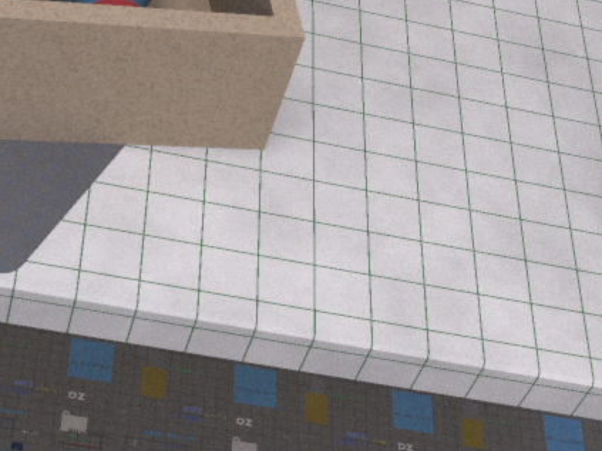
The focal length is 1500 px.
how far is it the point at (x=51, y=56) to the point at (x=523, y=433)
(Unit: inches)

45.3 inches

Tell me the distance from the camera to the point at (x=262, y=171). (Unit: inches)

28.5 inches

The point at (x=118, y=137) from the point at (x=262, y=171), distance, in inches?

2.8 inches

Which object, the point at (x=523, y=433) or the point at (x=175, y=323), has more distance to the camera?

the point at (x=523, y=433)

